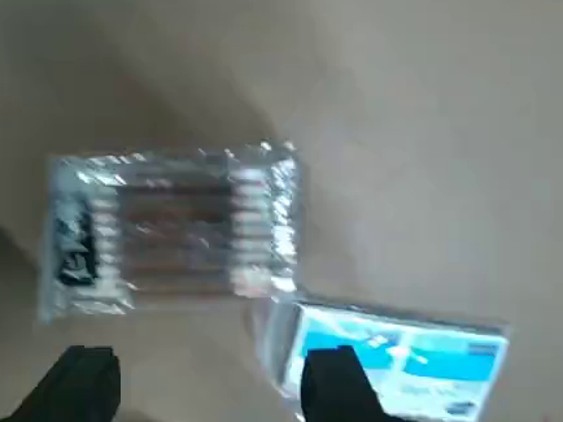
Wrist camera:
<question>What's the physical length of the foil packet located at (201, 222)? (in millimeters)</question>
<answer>110 millimeters</answer>
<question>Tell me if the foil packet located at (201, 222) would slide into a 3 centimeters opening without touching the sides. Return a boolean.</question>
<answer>False</answer>
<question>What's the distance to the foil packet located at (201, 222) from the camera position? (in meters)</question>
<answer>0.219 meters</answer>
